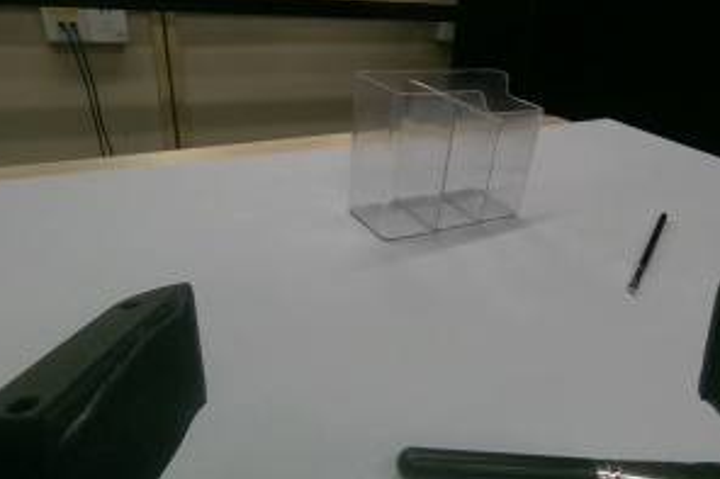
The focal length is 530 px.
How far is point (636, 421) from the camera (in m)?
0.24
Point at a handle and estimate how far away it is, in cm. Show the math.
Pixel: (429, 465)
Opposite edges: (397, 462), (594, 475)
Size in the image = √((594 - 397)² + (475 - 462)²) = 197 px
Physical size ≈ 7.6 cm
Depth = focal length × physical size / size in the image = 530 × 7.6 / 197 = 20.4 cm
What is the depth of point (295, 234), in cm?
36.1
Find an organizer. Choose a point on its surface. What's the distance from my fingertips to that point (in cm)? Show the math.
Where the fingertips would meet: pixel (444, 303), depth ≈ 11.4 cm
Organizer: pixel (443, 127), depth ≈ 33.6 cm
Ahead = object depth - fingertip depth = 33.6 - 11.4 = 22.2 cm
Right of the fingertips ≈ 1.8 cm
Down from the fingertips ≈ -9.7 cm
Straight-line distance = √(ahead² + right² + down²) = √(22.2² + 1.8² + (-9.7)²) = 24.3 cm
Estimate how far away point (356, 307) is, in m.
0.29
